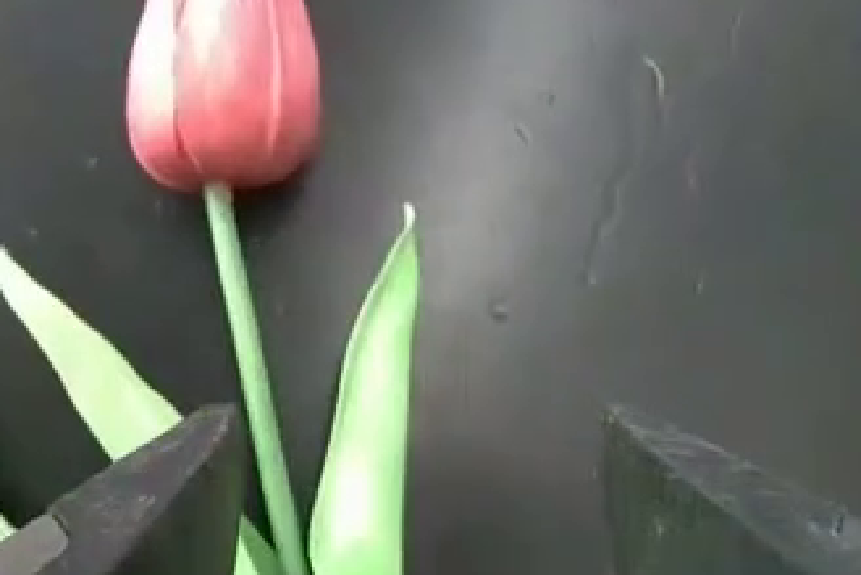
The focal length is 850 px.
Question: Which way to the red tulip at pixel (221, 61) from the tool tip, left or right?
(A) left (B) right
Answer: A

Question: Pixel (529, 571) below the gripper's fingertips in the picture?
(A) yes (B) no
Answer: A

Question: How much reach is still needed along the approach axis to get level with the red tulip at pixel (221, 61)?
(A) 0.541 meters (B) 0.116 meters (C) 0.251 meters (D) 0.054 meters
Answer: D

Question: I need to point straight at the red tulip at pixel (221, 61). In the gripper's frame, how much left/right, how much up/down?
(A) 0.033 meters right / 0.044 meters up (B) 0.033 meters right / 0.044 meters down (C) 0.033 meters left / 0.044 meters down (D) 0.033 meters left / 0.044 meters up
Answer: D

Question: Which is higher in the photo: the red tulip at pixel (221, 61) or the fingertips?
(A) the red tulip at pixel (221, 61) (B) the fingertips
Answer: A

